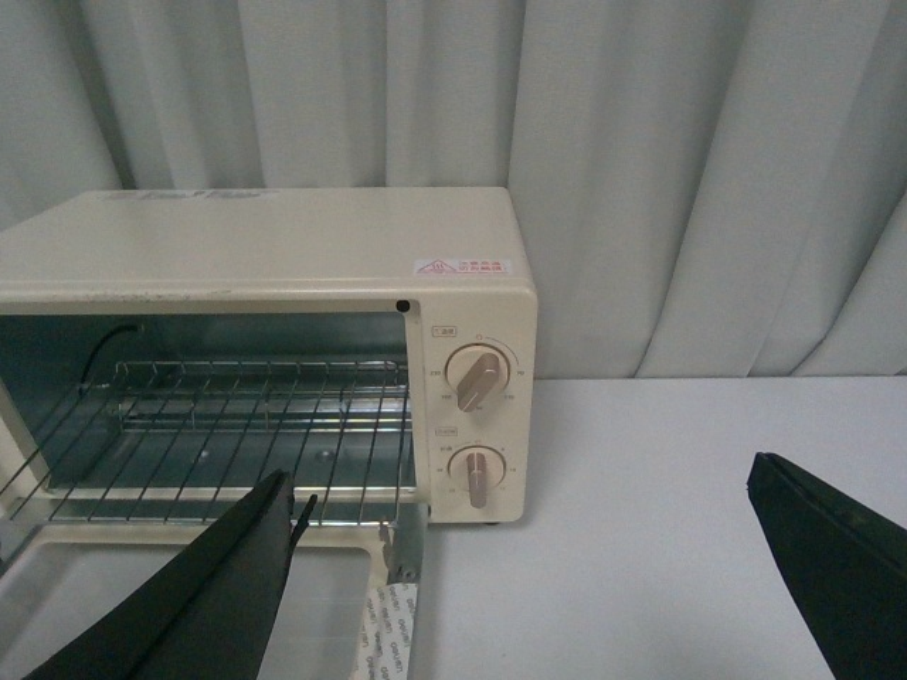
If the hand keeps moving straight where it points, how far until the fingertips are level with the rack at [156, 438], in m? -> 0.274m
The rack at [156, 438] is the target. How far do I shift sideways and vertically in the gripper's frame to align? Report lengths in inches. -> Left: 9.7in / down: 8.6in
